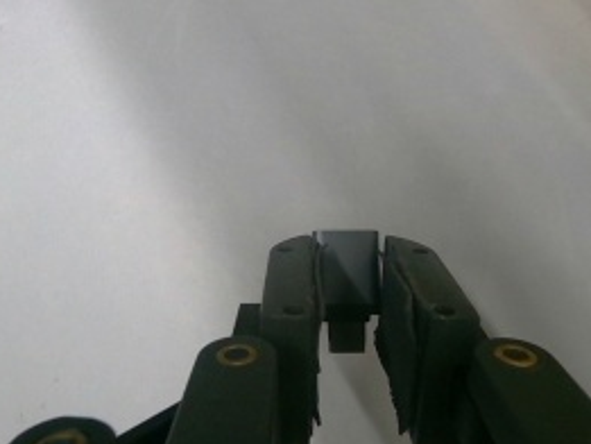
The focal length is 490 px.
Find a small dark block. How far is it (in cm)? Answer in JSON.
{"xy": [347, 277], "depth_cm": 10.1}
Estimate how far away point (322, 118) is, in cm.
15.2
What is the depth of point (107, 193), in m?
0.149
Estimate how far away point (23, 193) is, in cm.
15.1
